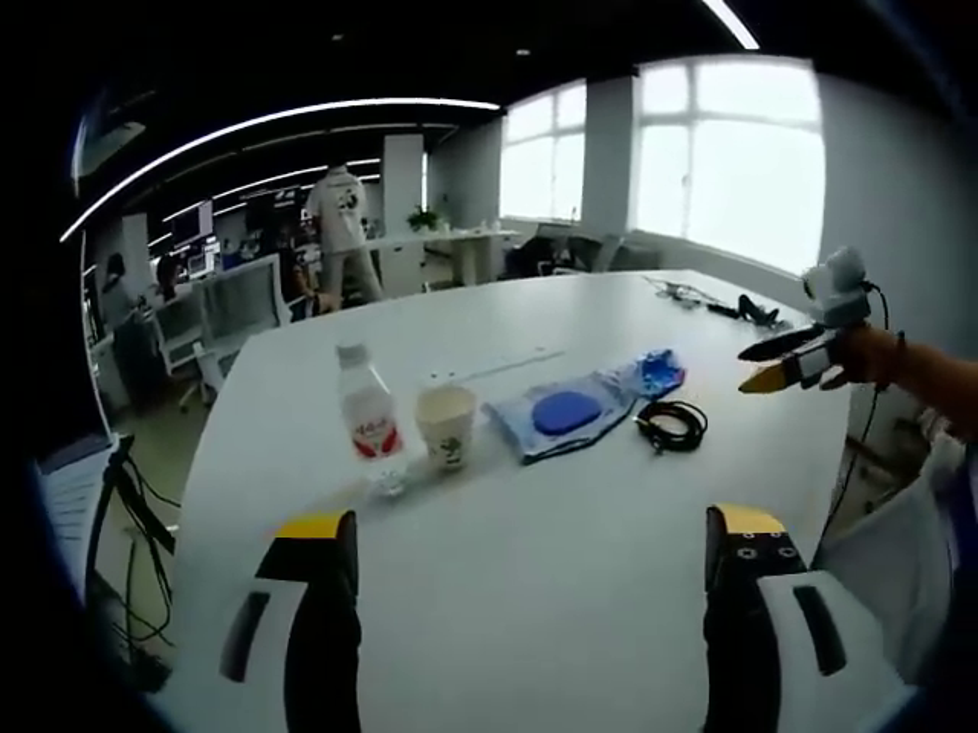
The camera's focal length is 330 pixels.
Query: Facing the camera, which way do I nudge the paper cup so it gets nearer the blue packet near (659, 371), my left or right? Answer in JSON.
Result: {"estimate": "left"}
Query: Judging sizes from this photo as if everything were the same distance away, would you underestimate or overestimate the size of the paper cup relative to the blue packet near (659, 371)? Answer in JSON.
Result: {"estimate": "overestimate"}
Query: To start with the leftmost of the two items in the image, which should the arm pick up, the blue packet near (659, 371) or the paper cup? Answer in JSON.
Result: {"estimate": "the paper cup"}
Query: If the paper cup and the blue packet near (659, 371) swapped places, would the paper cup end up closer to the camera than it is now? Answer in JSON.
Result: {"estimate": "no"}
